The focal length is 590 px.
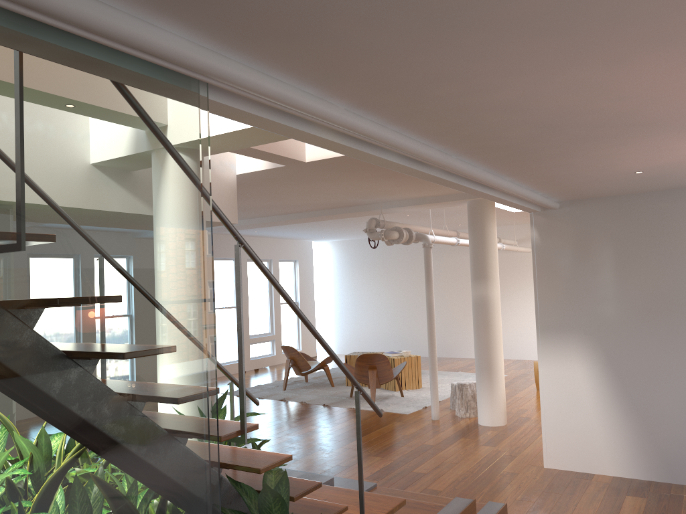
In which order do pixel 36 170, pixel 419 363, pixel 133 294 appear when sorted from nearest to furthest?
pixel 36 170 < pixel 133 294 < pixel 419 363

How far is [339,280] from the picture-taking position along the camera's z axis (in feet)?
48.0

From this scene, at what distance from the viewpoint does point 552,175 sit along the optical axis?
387 centimetres

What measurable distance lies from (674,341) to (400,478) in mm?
2510

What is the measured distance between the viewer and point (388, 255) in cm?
1394

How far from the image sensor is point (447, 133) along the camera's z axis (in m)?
2.67

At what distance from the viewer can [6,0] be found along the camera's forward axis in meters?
1.20

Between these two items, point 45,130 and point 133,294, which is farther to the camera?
point 133,294

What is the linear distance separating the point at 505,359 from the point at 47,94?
1206 centimetres

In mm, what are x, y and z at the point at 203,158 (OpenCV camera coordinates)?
(-398, -282, 1694)

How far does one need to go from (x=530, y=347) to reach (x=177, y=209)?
456 inches

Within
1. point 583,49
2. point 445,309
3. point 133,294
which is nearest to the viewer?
point 133,294

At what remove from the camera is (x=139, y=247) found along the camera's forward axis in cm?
148

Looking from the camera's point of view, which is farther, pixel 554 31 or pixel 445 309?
pixel 445 309

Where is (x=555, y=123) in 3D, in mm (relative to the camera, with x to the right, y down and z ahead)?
(920, -578, 2571)

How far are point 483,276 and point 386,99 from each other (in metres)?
5.04

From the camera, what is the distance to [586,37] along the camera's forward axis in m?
1.65

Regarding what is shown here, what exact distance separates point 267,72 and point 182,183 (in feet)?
1.53

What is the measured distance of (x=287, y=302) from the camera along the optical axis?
2.37 meters

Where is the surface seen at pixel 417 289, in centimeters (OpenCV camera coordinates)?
(169, 74, 1355)

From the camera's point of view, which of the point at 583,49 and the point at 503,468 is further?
the point at 503,468

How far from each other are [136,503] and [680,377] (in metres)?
4.59

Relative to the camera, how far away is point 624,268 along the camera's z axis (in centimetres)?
495
